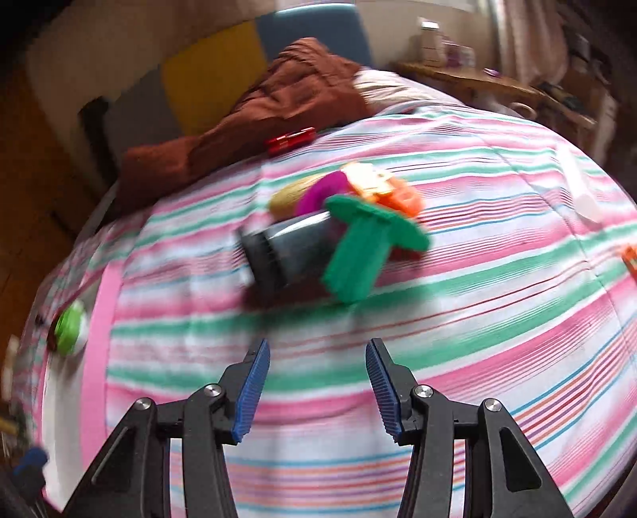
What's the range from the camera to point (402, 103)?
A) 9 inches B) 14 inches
B
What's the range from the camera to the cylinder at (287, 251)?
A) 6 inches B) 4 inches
A
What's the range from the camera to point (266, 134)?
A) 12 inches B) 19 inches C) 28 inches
A
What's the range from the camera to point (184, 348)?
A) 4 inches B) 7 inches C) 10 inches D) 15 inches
B
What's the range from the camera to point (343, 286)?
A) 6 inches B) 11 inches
A
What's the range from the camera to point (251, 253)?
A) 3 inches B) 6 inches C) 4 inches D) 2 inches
B
